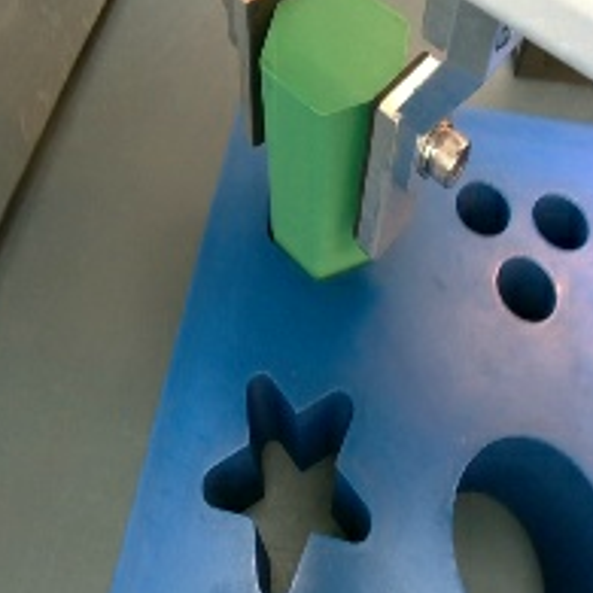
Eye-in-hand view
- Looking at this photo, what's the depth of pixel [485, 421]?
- 13.7 centimetres.
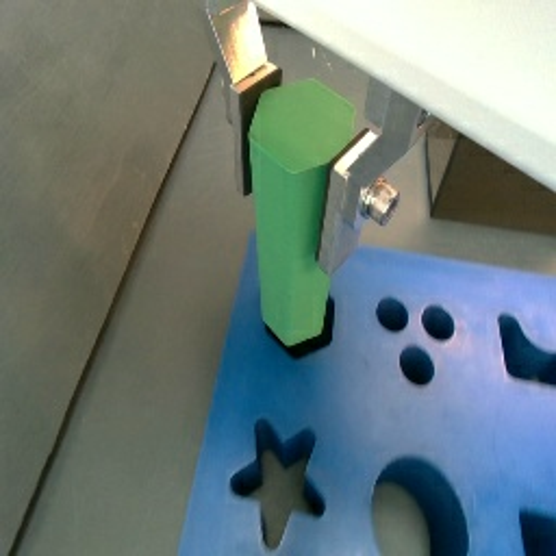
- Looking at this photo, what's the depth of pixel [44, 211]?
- 24.1 centimetres.
